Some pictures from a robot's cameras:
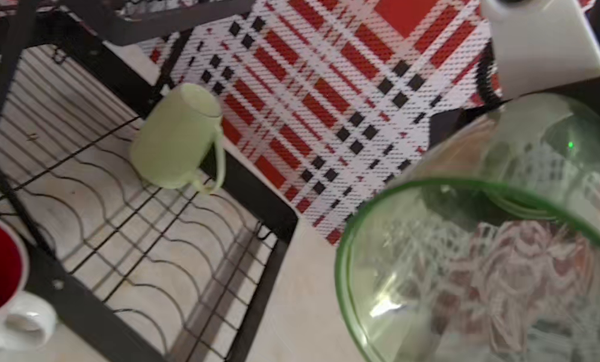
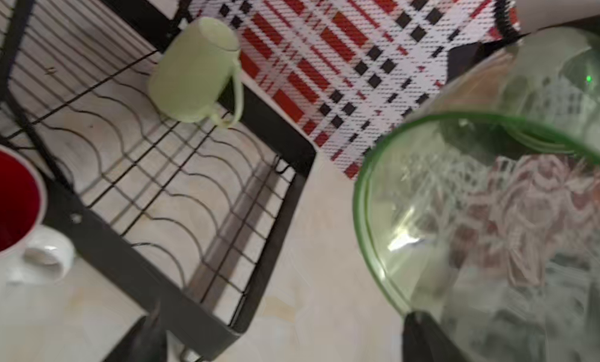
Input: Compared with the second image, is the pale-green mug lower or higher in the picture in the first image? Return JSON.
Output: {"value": "lower"}
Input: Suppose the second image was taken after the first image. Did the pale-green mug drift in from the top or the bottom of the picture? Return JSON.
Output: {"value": "the bottom"}
